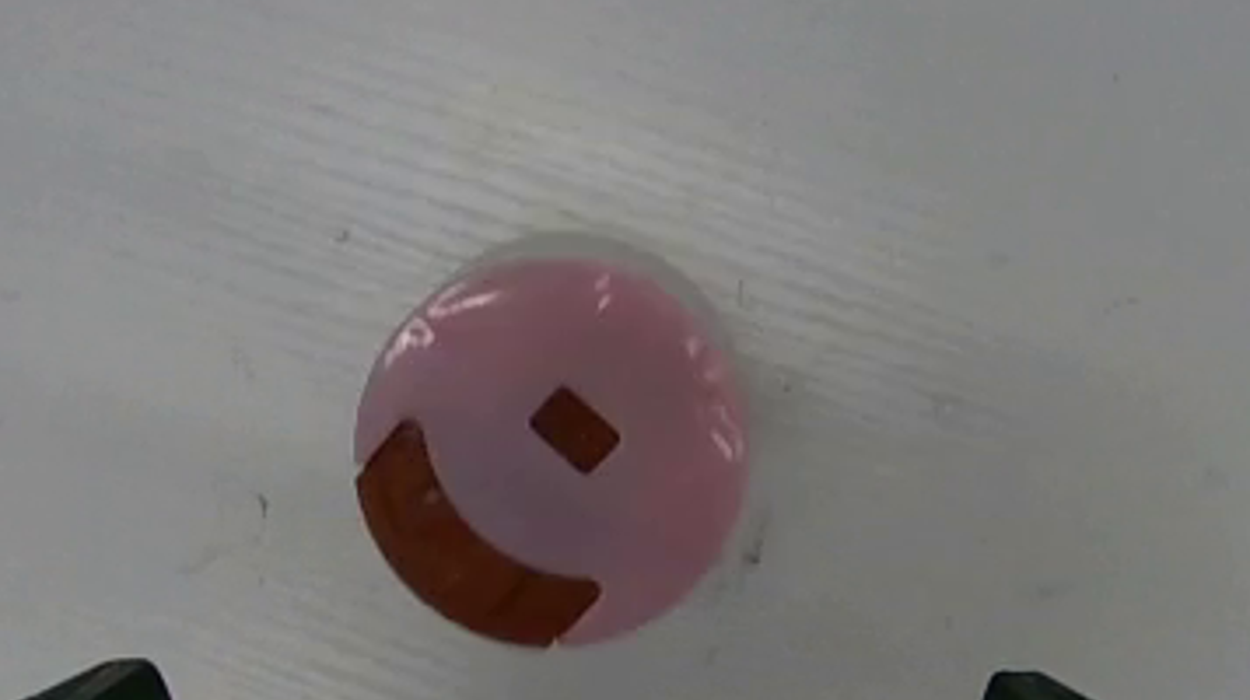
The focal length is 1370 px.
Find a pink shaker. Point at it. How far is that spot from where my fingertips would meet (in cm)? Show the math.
Where the fingertips would meet: pixel (568, 699), depth ≈ 14.9 cm
Pink shaker: pixel (547, 414), depth ≈ 16.2 cm
Ahead = object depth - fingertip depth = 16.2 - 14.9 = 1.3 cm
Right of the fingertips ≈ -0.3 cm
Down from the fingertips ≈ -3.2 cm
Straight-line distance = √(ahead² + right² + down²) = √(1.3² + (-0.3)² + (-3.2)²) = 3.5 cm
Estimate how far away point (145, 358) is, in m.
0.264
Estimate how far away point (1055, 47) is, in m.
0.260
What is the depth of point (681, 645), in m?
0.274
